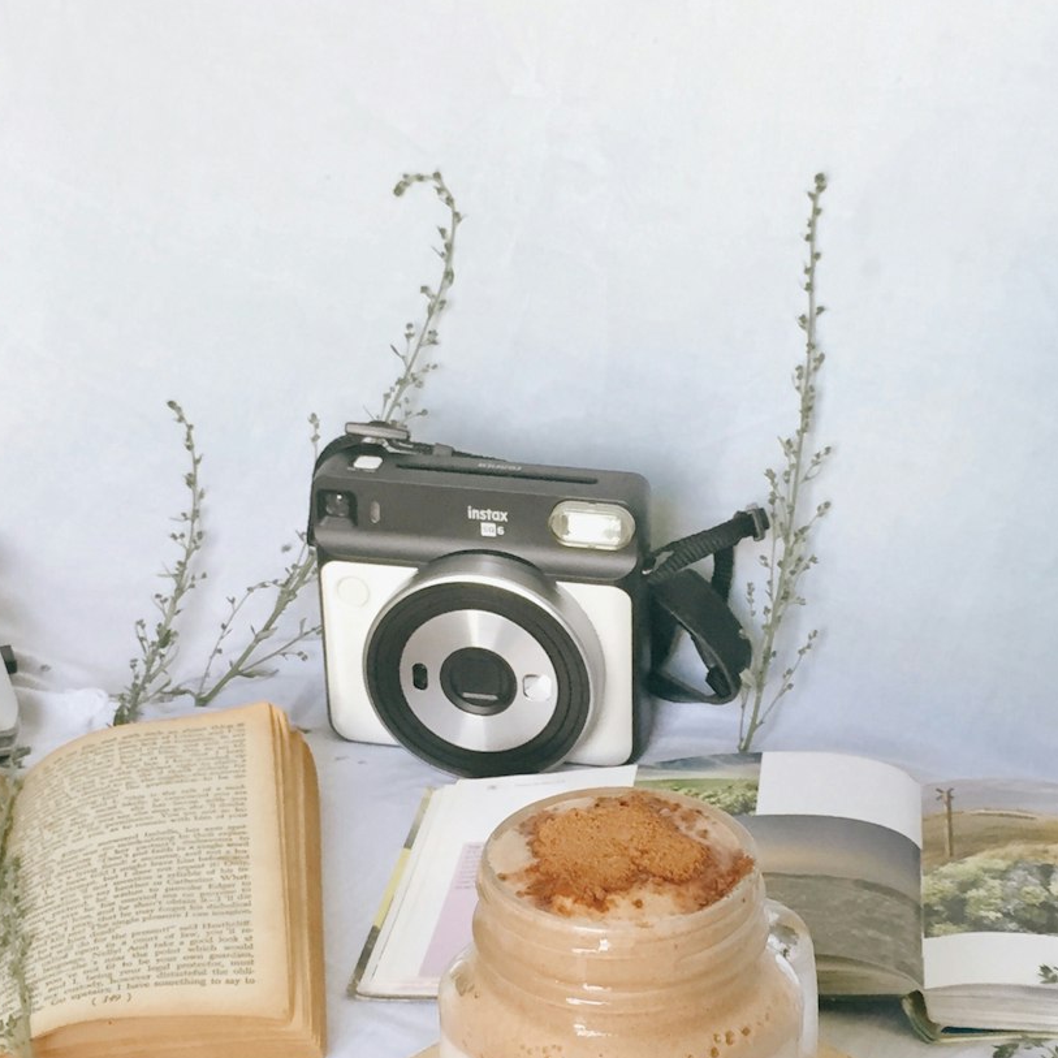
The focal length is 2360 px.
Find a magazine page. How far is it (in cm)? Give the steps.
Location: (793, 834)
Edge pixels: (393, 879), (915, 849)
Apparent span = √((915 - 393)² + (879 - 849)²) = 523 px
Real span ≈ 17.8 cm
Distance = focal length · real span / apparent span = 2360 · 17.8 / 523 = 80.3 cm
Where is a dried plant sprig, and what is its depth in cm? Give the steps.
Location: (786, 519)
Edge pixels: (747, 748), (825, 178)
Apparent span = √((825 - 747)² + (748 - 178)²) = 575 px
Real span ≈ 22.8 cm
Distance = focal length · real span / apparent span = 2360 · 22.8 / 575 = 93.6 cm
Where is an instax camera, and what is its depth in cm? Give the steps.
Location: (482, 604)
Edge pixels: (315, 467), (640, 737)
Apparent span = √((640 - 315)² + (737 - 467)²) = 423 px
Real span ≈ 15.9 cm
Distance = focal length · real span / apparent span = 2360 · 15.9 / 423 = 88.7 cm
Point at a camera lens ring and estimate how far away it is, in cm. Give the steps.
Location: (509, 612)
Edge pixels: (371, 635), (587, 721)
Apparent span = √((587 - 371)² + (721 - 635)²) = 232 px
Real span ≈ 8.8 cm
Distance = focal length · real span / apparent span = 2360 · 8.8 / 232 = 89.5 cm
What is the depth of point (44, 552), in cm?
99.4
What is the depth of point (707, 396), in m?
0.93
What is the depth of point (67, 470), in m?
0.98
